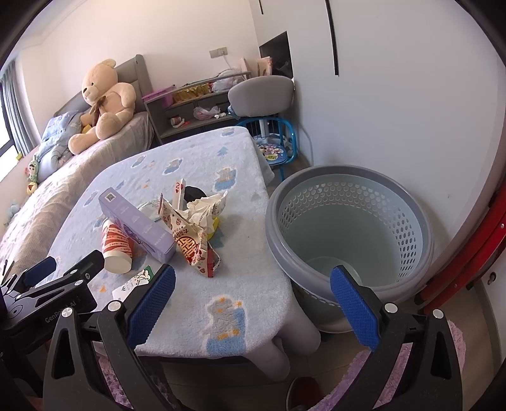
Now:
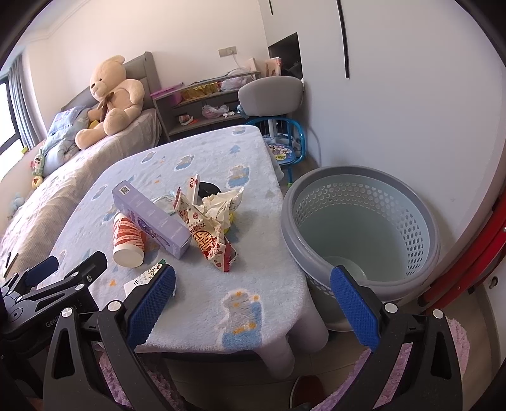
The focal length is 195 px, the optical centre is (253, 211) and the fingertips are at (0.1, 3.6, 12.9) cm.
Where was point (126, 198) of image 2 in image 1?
[111, 205]
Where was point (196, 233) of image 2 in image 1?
[180, 239]
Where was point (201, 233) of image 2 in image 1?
[185, 239]
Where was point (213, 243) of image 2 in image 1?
[196, 249]
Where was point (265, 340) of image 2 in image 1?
[249, 346]
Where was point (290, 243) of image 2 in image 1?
[273, 247]
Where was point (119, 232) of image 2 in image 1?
[107, 239]
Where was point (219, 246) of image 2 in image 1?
[201, 253]
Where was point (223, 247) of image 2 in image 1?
[206, 254]
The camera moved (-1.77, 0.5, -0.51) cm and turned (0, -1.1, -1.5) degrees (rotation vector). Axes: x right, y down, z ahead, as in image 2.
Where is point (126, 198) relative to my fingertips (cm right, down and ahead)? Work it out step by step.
In image 1: (111, 205)
Lens distortion: too large to triangulate
Depth by eye: about 24.7 cm
Right of the camera: about -19.2 cm
Down from the camera: about -2.0 cm
Offset = (right, down, depth) - fingertips = (-19.2, -2.0, 24.7) - (0.1, 3.6, 12.9) = (-19.3, -5.6, 11.8) cm
Between the fingers? no
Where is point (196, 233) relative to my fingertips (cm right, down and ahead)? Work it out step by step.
In image 1: (180, 239)
Lens distortion: too large to triangulate
Depth by eye: about 25.3 cm
Right of the camera: about -7.6 cm
Down from the camera: about 3.0 cm
Offset = (right, down, depth) - fingertips = (-7.6, 3.0, 25.3) - (0.1, 3.6, 12.9) = (-7.7, -0.6, 12.4) cm
Between the fingers? no
